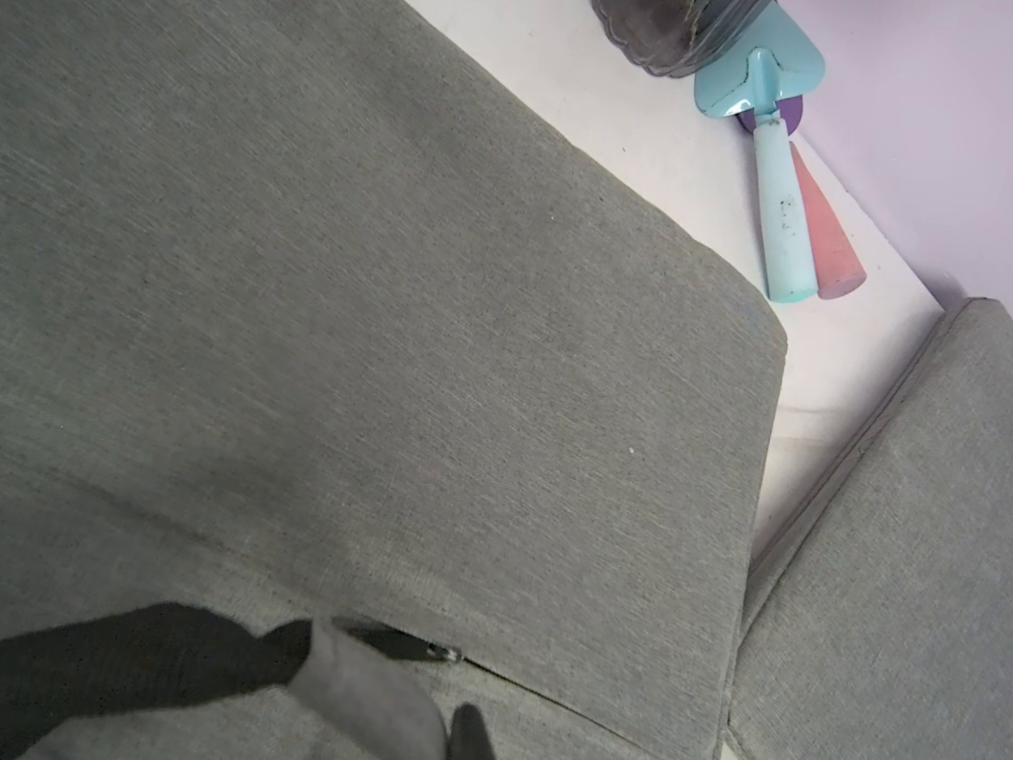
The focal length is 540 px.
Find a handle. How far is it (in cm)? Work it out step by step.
Position in the image: (786, 234)
Edges: (775, 111), (793, 301)
Size in the image = √((793 - 775)² + (301 - 111)²) = 191 px
Physical size ≈ 11.3 cm
Distance from the camera = focal length · physical size / size in the image = 540 · 11.3 / 191 = 31.9 cm
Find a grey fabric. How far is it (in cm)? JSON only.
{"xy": [954, 659], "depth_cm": 29.6}
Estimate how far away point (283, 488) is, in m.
0.166
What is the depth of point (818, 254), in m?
0.340
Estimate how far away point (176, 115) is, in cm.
17.7
